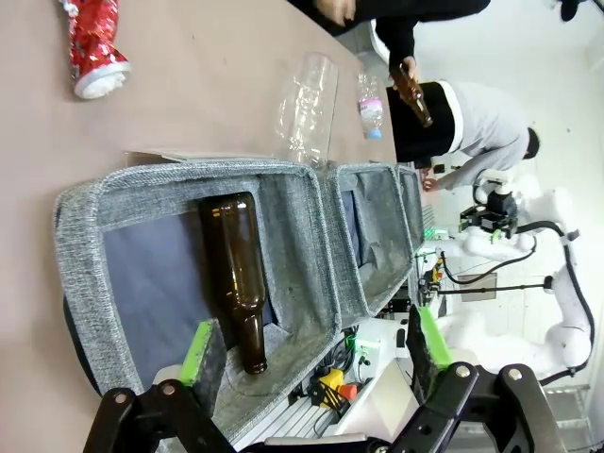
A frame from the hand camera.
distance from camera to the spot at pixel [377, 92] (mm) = 964
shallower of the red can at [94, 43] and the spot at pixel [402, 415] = red can at [94, 43]
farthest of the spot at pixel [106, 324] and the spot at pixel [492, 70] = spot at pixel [492, 70]
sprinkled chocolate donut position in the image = not in frame
